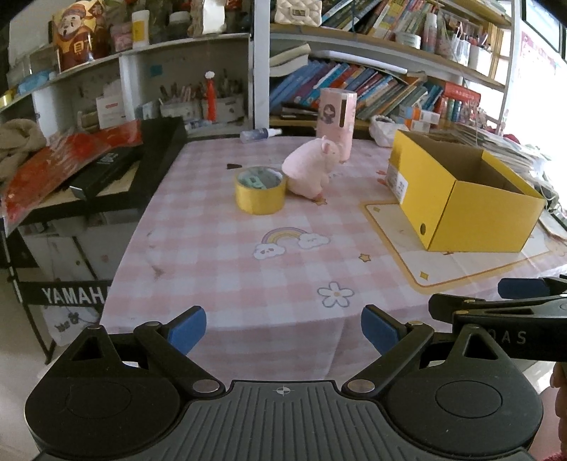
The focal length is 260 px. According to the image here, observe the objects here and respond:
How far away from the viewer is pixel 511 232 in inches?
12.91

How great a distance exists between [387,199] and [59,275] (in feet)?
4.587

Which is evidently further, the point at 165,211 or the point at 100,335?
the point at 165,211

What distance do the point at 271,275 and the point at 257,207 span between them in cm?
13.0

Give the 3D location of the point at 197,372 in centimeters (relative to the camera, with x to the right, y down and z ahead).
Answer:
(-2.4, 3.6, 6.5)

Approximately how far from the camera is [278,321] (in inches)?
10.35

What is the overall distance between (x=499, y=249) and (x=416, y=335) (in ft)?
1.405

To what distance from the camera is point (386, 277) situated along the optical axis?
0.314 meters

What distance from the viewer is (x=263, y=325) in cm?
25.8

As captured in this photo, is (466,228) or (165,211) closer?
(466,228)

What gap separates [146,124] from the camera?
0.623m

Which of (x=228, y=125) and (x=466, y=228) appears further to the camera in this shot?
(x=228, y=125)

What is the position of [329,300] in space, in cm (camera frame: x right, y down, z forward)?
(4.9, 6.1, 28.5)

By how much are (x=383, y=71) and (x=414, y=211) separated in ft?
1.982

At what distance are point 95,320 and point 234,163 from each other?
88.3 centimetres

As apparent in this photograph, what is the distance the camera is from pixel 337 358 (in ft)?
1.037

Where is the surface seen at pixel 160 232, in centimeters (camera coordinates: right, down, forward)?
(-18.7, -1.8, 36.6)

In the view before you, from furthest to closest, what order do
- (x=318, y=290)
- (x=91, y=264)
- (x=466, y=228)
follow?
1. (x=91, y=264)
2. (x=466, y=228)
3. (x=318, y=290)

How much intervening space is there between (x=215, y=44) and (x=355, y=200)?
795 millimetres

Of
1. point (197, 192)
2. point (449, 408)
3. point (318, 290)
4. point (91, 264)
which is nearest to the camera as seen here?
point (449, 408)

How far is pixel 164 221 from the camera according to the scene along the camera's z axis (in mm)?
388

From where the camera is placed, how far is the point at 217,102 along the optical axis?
2.509ft

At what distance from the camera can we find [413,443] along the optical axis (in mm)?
38
